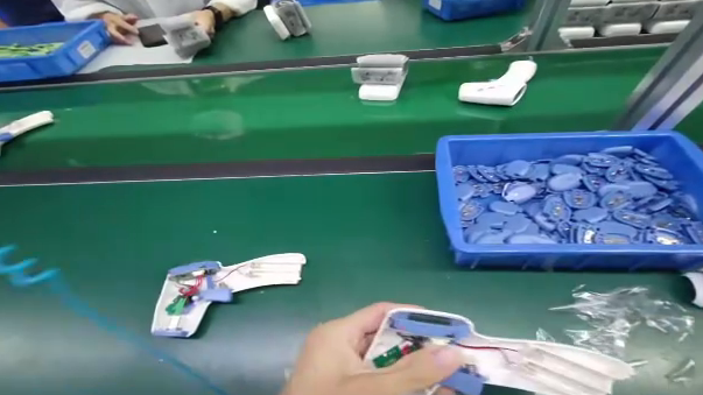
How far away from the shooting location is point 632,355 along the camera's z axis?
11.95 inches

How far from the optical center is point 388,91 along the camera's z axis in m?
0.578

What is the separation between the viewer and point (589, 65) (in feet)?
2.076

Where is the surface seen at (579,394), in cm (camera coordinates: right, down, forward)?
(13.2, 15.2, 21.6)

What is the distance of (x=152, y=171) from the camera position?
602 mm

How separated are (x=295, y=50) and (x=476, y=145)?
60.1cm

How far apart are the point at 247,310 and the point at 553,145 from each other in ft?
1.311

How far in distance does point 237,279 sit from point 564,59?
702mm

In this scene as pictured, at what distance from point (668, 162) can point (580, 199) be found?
106mm

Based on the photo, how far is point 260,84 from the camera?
124.4 centimetres

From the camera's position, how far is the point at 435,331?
0.224 meters

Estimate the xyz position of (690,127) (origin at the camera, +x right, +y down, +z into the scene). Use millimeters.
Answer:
(824, -228, 889)

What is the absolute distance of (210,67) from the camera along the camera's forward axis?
72.3cm

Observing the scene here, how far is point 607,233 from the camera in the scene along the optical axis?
0.339 m

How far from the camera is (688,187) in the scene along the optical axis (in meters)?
0.355

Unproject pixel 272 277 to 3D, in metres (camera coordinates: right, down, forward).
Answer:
(-0.080, 0.107, 0.369)

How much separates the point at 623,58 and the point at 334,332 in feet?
2.499
